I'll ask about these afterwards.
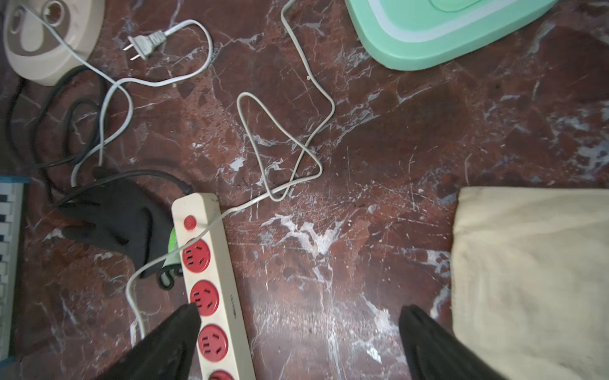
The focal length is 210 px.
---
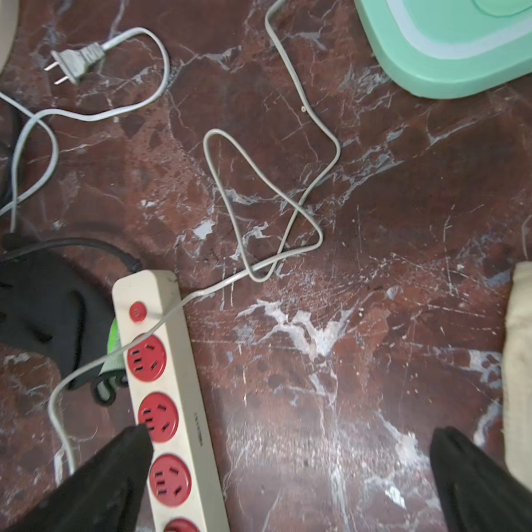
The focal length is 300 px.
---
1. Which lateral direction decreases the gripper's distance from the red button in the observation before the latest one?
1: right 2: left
2
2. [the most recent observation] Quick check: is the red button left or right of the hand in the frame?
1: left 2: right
1
